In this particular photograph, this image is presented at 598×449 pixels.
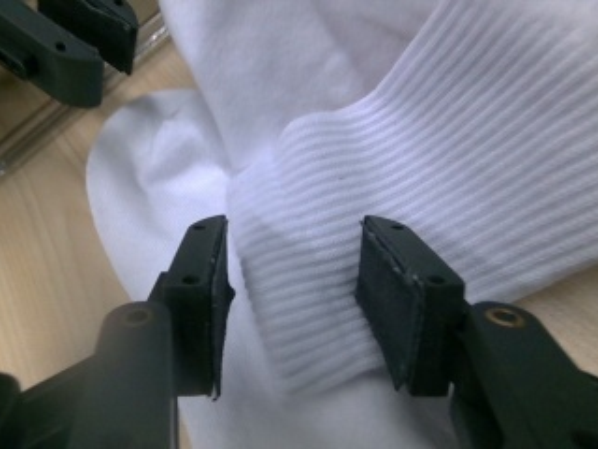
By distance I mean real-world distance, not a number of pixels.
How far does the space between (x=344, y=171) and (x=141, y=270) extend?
0.067m

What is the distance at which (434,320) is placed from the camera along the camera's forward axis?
0.233ft

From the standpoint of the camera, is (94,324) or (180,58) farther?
(180,58)

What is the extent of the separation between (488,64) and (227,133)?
83mm

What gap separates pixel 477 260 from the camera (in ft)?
0.311

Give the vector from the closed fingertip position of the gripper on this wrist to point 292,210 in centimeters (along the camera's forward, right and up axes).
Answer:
(1.4, 0.0, 1.1)

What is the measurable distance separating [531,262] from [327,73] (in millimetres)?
85

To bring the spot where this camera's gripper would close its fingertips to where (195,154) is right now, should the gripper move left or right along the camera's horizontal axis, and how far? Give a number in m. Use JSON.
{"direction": "left", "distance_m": 0.036}

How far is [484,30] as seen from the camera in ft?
0.383

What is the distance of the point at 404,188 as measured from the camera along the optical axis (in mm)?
107

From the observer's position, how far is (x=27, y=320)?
13.8cm

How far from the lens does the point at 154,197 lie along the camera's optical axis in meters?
0.144

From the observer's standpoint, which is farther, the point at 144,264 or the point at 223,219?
the point at 144,264

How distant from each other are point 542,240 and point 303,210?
2.48 inches

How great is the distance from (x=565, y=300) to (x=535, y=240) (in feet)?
0.052

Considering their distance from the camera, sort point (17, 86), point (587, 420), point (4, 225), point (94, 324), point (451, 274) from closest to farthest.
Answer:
1. point (587, 420)
2. point (451, 274)
3. point (94, 324)
4. point (4, 225)
5. point (17, 86)

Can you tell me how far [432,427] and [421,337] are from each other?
0.104ft

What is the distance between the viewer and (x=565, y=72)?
0.107 meters

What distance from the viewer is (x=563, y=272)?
0.351ft

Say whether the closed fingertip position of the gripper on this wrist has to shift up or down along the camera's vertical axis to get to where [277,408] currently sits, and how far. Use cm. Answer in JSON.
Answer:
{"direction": "down", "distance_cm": 4.3}

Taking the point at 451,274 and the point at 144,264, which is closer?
the point at 451,274

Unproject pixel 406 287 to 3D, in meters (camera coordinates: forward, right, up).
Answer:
(0.075, 0.019, -0.011)

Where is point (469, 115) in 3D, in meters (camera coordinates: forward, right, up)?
(0.122, 0.049, 0.032)

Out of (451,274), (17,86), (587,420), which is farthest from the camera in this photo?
(17,86)

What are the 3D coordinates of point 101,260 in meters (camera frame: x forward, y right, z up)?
(0.143, -0.072, -0.013)

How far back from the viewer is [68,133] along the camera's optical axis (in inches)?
6.99

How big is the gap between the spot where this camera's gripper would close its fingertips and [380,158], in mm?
35
